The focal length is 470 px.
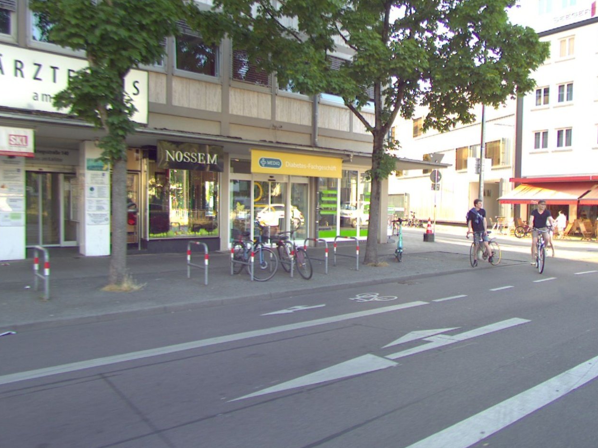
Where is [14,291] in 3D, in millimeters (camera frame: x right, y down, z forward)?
(-4779, 1084, 8160)

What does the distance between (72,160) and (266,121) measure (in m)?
5.97

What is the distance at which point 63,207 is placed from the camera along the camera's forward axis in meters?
14.3

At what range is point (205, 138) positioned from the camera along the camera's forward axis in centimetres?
1244

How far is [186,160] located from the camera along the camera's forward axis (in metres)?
12.3

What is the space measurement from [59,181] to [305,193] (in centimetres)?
785

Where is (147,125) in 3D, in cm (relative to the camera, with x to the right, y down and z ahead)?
(-360, -226, 1143)

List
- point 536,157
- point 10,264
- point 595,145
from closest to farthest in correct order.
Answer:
point 10,264, point 595,145, point 536,157

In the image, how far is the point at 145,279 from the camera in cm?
961

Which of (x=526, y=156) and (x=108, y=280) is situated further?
(x=526, y=156)

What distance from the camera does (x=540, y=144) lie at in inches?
1238

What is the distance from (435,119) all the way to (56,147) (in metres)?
11.3

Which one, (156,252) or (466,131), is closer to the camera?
(156,252)

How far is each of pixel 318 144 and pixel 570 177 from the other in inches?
844

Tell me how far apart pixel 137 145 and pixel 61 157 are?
236cm

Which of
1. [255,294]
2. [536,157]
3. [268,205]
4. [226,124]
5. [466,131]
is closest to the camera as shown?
[255,294]

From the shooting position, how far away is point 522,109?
105 ft

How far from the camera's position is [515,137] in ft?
106

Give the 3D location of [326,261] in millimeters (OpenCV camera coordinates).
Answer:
(762, 988, 13098)

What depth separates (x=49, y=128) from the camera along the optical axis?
10.8m

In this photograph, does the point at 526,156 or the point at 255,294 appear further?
the point at 526,156

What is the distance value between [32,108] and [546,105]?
100 feet

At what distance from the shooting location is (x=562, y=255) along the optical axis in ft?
49.9
